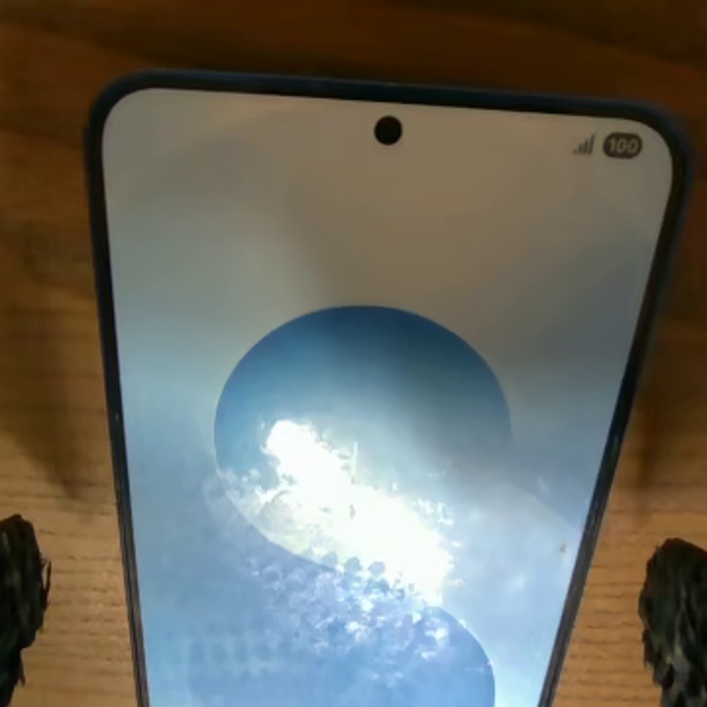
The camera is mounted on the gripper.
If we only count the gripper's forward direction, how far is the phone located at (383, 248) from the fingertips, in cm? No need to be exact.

Something like 1 centimetre.

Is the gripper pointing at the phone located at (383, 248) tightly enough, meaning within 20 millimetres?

no

